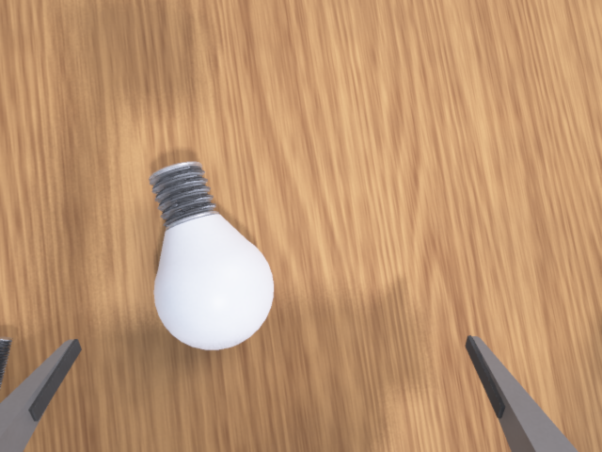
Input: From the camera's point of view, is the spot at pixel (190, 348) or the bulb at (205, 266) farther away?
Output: spot at pixel (190, 348)
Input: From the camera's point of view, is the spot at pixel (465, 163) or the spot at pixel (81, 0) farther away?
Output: spot at pixel (465, 163)
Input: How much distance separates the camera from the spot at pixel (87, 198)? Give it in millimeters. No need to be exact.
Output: 139
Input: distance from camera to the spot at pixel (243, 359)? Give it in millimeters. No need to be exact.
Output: 143
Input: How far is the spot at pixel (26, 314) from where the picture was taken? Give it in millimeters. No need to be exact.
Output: 131
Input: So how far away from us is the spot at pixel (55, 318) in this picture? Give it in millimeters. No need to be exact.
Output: 133
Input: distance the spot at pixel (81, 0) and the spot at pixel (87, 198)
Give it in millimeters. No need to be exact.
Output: 70
